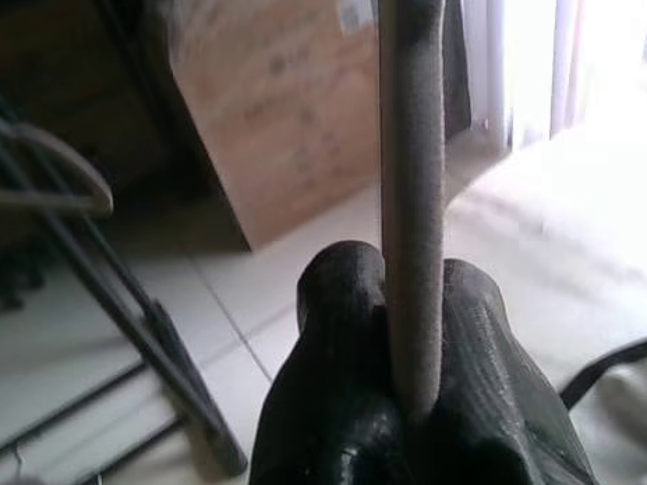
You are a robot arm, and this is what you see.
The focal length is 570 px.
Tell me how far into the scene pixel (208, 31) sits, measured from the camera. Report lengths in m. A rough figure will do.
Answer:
roughly 0.82 m
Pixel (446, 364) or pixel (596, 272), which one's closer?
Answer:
pixel (446, 364)
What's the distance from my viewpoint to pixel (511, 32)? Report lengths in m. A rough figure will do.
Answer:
roughly 0.94 m
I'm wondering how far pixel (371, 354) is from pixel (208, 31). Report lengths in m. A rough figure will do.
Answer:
roughly 0.84 m
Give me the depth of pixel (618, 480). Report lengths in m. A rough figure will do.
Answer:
roughly 0.32 m
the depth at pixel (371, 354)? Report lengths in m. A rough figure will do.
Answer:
roughly 0.07 m
